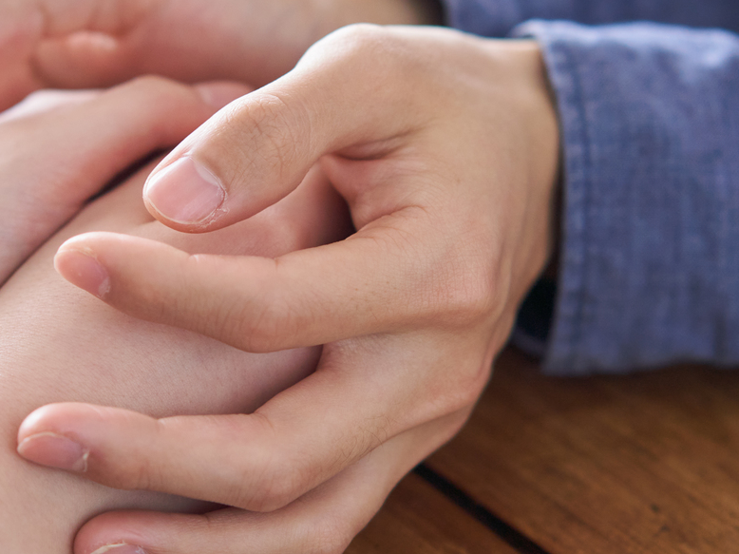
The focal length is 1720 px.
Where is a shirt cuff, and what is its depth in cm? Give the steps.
Position in the image: (701, 195)
Edge pixels: (697, 28), (705, 358)
Size in the image = √((705 - 697)² + (358 - 28)²) = 330 px
Actual size ≈ 9.5 cm
Depth = focal length × actual size / size in the image = 1720 × 9.5 / 330 = 49.5 cm
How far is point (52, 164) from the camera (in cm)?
47.1
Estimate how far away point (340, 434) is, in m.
0.418
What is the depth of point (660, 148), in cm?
48.8
